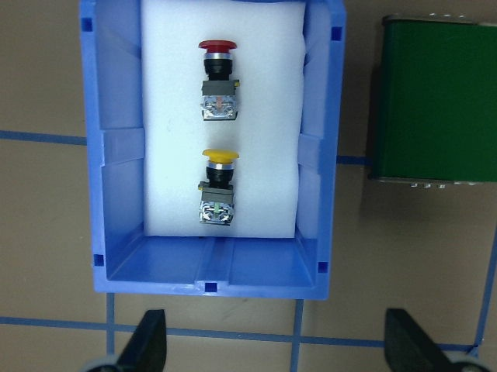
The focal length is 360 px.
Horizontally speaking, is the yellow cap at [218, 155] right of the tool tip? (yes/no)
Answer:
no
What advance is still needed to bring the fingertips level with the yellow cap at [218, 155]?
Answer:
About 24.2cm, forward only.
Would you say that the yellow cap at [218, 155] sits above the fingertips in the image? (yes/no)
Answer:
Yes.
